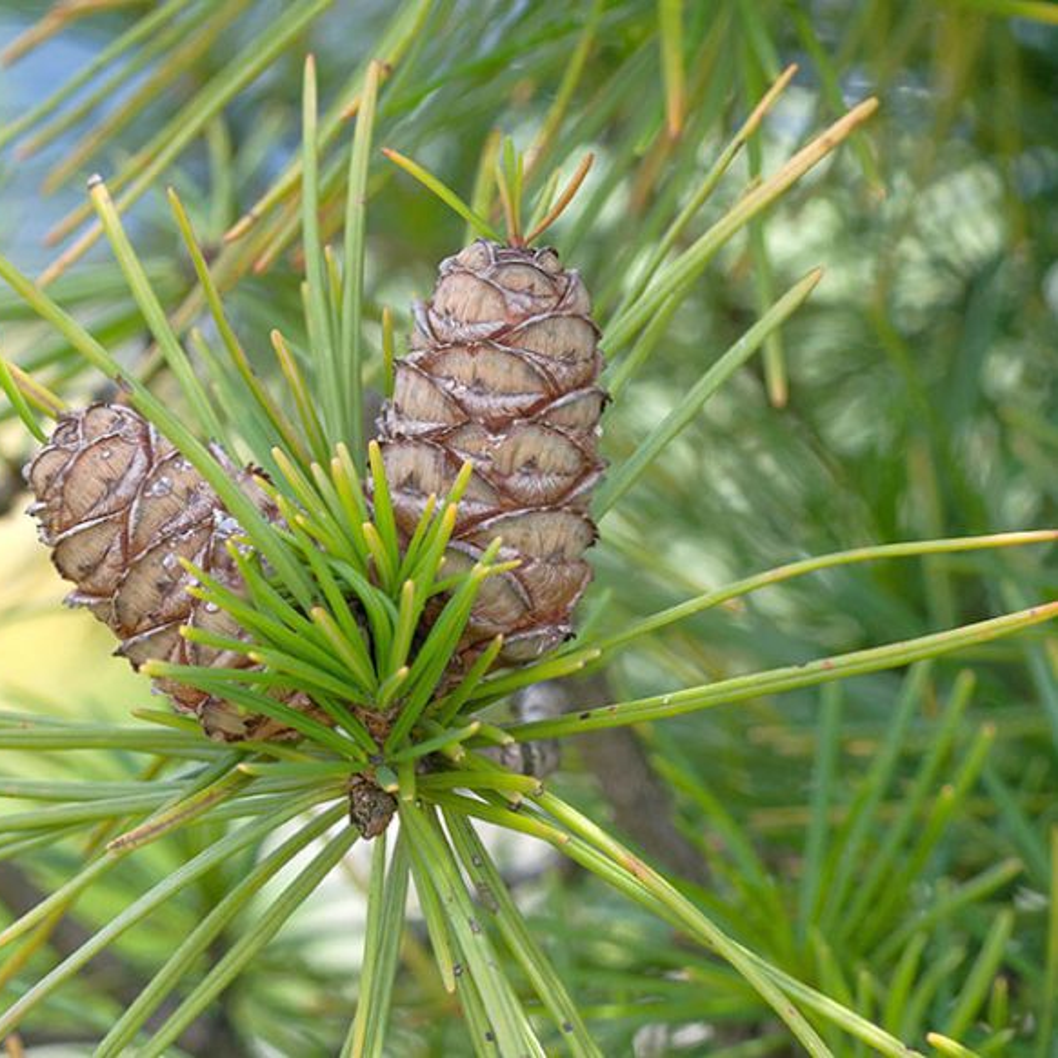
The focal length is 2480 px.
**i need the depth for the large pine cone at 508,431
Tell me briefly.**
36.5 cm.

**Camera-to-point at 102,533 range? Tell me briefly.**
The camera is 36.8 cm from the point at 102,533.

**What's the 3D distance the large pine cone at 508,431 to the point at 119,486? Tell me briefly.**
Just about 5.8 cm.

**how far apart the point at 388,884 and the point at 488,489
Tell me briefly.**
Estimated: 6.2 cm.

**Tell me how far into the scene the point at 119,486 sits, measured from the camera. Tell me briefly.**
Roughly 36.8 cm.

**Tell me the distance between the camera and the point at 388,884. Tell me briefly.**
The camera is 37.5 cm from the point at 388,884.

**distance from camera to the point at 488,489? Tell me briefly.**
Approximately 36.7 cm.

